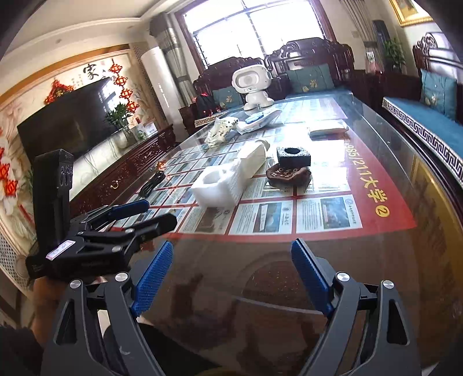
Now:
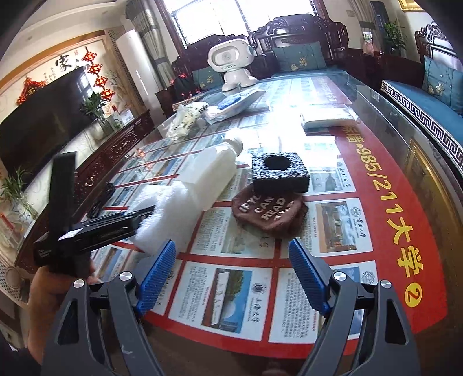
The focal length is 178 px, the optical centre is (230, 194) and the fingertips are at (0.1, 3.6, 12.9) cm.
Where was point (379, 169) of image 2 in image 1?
[366, 167]
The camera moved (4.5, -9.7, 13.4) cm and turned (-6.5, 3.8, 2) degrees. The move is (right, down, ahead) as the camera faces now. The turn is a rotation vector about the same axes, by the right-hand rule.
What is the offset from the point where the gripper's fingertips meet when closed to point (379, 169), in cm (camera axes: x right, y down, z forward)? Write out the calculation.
In image 1: (366, 167)
Lens distortion: too large to triangulate
Depth by eye: about 18.9 cm
Right of the camera: about 21.7 cm
Down from the camera: about -3.6 cm
From the fingertips = (right, down, depth) - fingertips = (21.7, -3.6, 18.9) - (0.1, 3.6, 12.9) = (21.6, -7.2, 6.0) cm
Between the fingers? no
